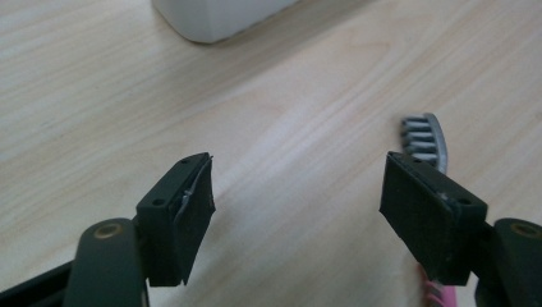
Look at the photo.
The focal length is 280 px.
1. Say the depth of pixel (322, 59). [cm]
The distance from the camera to pixel (322, 59) is 16.1 cm.
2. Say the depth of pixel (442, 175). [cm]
The distance from the camera to pixel (442, 175) is 7.9 cm.
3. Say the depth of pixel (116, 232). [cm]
The distance from the camera to pixel (116, 232) is 6.4 cm.
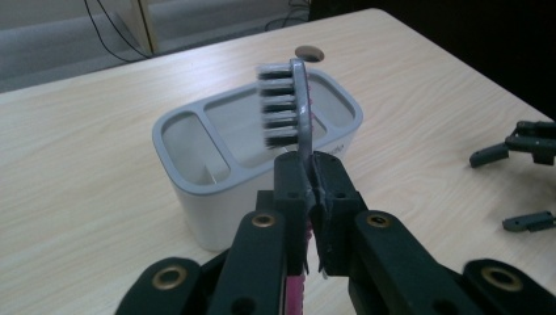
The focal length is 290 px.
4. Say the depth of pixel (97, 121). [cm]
The distance from the camera to pixel (97, 121) is 33.4 cm.
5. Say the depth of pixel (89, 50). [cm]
The distance from the camera to pixel (89, 50) is 140.6 cm.
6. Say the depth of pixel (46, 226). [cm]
The distance from the camera to pixel (46, 226) is 25.4 cm.
